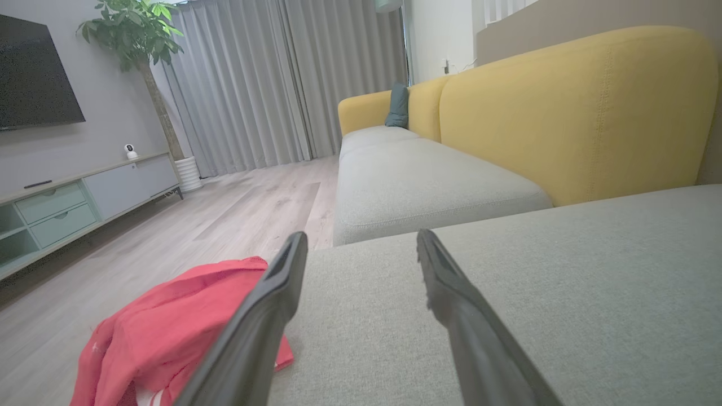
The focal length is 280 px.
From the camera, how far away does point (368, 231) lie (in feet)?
2.188

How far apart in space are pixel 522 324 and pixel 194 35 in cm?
426.7

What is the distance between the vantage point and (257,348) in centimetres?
6.2

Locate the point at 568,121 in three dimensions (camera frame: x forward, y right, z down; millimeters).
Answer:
(627, 484, -219)

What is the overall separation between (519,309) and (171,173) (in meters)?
3.141

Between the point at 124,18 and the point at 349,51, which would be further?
the point at 349,51

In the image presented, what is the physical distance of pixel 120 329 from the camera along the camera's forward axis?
236 millimetres

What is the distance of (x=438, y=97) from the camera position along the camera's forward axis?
1604 mm

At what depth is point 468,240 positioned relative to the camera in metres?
0.433

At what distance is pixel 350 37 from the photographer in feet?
10.773

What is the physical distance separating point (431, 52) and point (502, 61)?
5.674ft

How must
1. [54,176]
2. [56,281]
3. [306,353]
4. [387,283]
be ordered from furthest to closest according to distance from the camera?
[54,176], [56,281], [387,283], [306,353]

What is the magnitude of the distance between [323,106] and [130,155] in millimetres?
2148

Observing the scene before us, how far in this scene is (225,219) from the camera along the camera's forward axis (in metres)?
1.957

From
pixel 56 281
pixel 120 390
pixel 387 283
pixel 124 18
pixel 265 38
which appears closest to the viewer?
pixel 120 390

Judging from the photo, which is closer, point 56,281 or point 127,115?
point 56,281

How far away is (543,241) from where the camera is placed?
1.257ft

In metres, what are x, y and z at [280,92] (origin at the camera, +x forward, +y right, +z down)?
(3.443, -1.019, -1.540)

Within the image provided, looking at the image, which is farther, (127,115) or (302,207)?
(127,115)

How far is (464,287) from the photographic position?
0.253ft

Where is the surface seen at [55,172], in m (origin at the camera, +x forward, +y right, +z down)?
(1.884, -2.221, -0.311)

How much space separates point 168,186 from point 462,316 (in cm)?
313.7

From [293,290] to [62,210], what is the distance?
2.345 meters
